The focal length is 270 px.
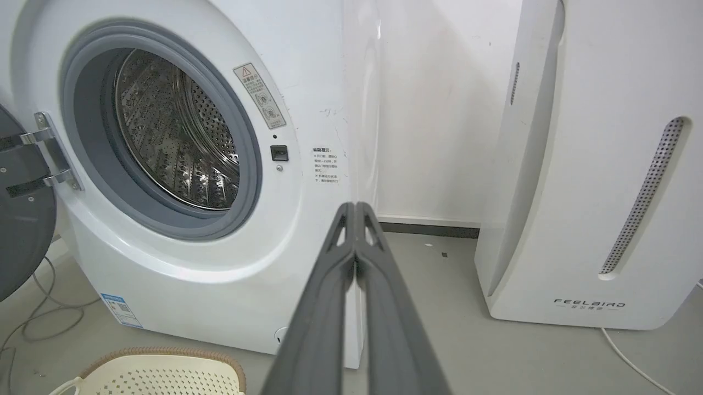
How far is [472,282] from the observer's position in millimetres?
776

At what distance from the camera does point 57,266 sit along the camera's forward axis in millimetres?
918

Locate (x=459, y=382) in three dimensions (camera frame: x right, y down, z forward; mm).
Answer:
(226, 383, 542)

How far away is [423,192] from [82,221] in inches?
33.77

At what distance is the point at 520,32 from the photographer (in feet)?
1.612

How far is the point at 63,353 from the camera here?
62.4 cm

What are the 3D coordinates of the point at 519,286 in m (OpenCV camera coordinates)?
(0.368, 0.197, 0.577)

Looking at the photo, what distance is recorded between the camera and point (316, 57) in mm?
283

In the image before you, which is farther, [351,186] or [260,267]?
[260,267]

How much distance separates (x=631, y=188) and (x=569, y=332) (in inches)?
15.45

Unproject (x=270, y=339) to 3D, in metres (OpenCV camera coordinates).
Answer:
(-0.164, 0.299, 0.554)

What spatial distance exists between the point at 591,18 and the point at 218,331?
33.08 inches

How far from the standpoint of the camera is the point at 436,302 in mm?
724

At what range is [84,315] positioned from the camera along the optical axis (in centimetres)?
72.3

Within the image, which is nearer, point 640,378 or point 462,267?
point 640,378

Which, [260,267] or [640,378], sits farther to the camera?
[640,378]

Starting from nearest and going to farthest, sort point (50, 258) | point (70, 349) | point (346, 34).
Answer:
point (346, 34) → point (70, 349) → point (50, 258)

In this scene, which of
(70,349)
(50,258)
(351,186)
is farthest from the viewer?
(50,258)

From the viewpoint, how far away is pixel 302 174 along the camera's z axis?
13.85 inches

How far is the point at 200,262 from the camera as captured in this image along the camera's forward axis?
0.505 m

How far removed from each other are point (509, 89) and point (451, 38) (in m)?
0.230

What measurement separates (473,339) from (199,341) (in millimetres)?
651

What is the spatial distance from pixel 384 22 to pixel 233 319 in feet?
2.566
